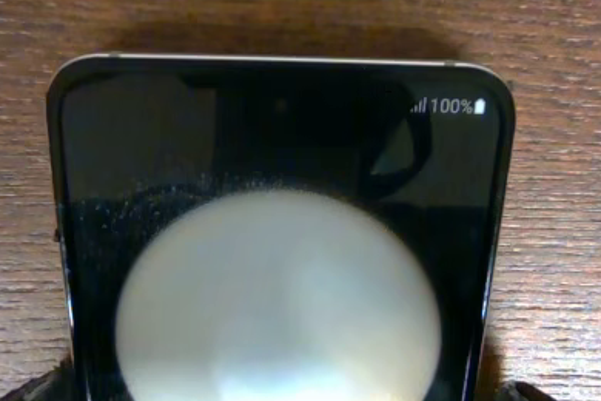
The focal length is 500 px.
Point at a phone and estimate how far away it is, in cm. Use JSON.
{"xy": [184, 131], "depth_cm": 7.6}
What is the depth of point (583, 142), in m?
0.086
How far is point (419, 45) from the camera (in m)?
0.081
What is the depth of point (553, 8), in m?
0.080
